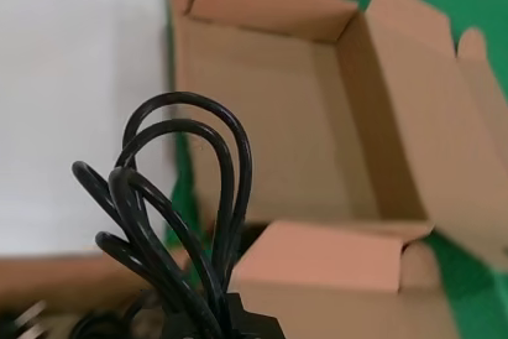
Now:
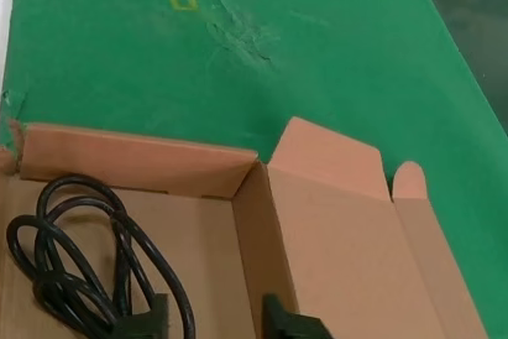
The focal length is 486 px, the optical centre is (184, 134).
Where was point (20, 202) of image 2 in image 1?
[191, 32]
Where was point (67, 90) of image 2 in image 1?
out of view
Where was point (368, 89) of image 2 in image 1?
out of view
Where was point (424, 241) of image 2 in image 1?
[483, 89]
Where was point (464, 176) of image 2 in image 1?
out of view
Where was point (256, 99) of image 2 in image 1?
out of view
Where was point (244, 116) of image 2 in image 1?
out of view
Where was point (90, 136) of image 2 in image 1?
out of view
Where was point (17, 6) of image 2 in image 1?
out of view
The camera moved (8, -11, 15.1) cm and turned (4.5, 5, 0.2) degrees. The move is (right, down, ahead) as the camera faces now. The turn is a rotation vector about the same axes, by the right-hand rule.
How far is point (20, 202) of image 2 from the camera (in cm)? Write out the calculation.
Match in image 1: (191, 32)
Lens distortion: small
With the camera's turn undone = (191, 32) rotated by (-4.5, -5, -0.2) degrees = (148, 71)
Parallax in y = 71 - 202 = -131 px
Pixels from centre = 71 - 134 = -63 px
Depth = (focal length * move down - pixels from centre * move ahead) / parallax = (486 * (-11) - (-63) * 15.1) / (-131) = (-5346 - (-951.3)) / (-131) = -4394.7 / (-131) = 33.5 cm
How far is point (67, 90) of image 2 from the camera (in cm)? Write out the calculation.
Match in image 1: out of view, so can't triangulate
Depth: about 41.1 cm
